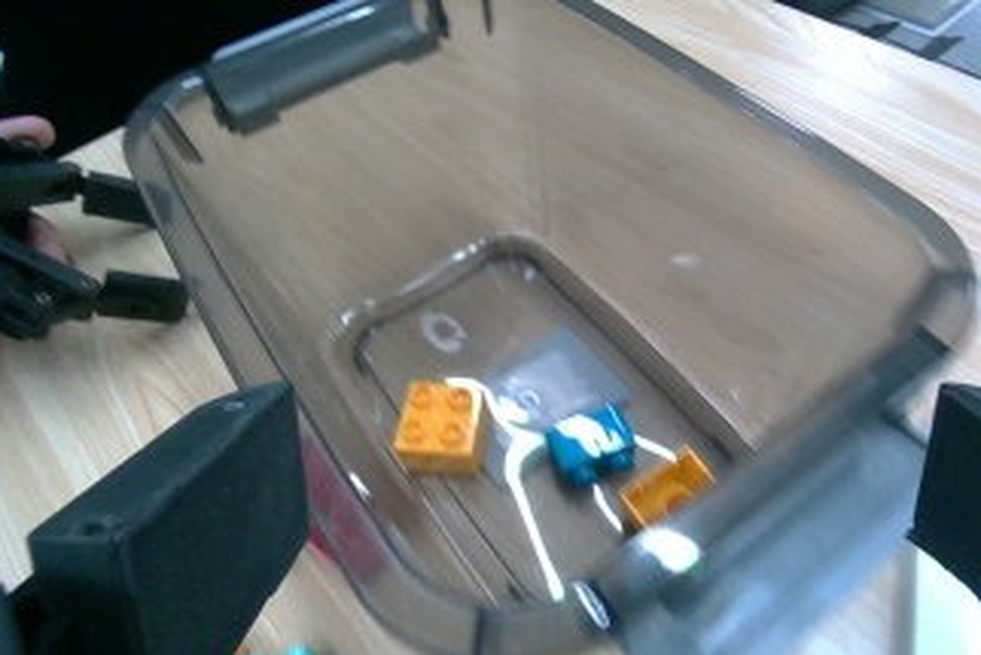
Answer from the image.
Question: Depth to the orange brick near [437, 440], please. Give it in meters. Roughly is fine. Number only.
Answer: 0.26

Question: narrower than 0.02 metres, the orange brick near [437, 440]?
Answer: no

